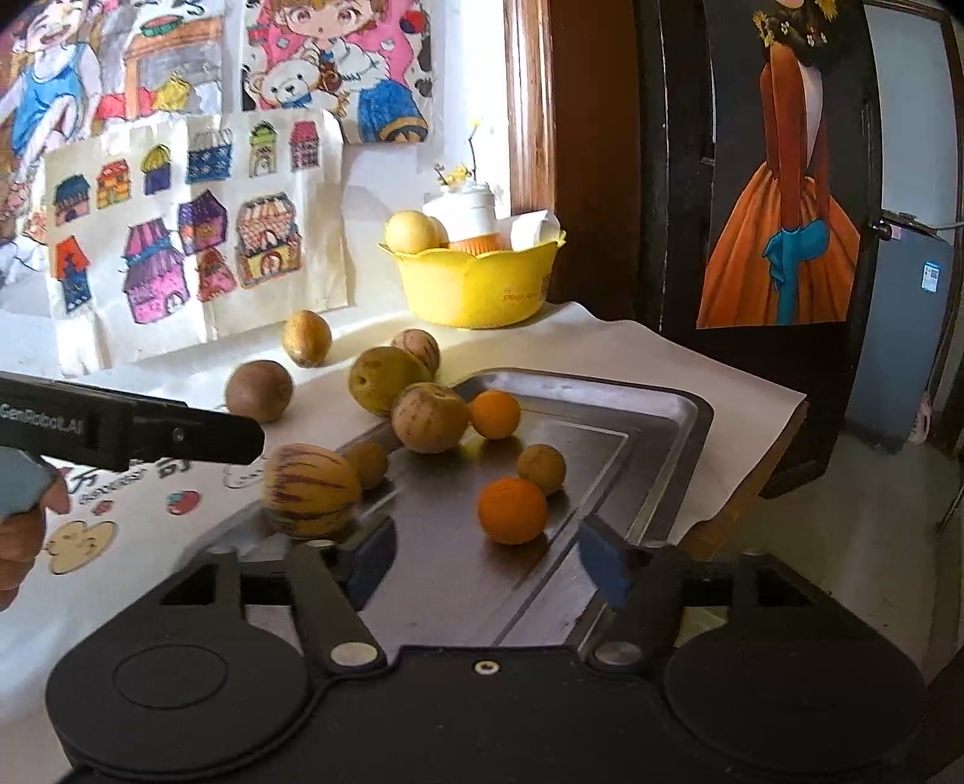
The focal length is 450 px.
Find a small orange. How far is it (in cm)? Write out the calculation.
Position in the image: (513, 510)
Edges: (478, 511), (547, 511)
Size in the image = 547 - 478 = 69 px
Real size ≈ 3.2 cm
Distance = focal length · real size / size in the image = 450 · 3.2 / 69 = 20.9 cm
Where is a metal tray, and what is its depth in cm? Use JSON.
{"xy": [631, 445], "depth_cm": 26.9}
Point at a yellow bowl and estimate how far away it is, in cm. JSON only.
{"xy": [493, 289], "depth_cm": 44.8}
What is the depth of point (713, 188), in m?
0.64
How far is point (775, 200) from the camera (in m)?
0.67
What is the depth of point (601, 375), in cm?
38.9
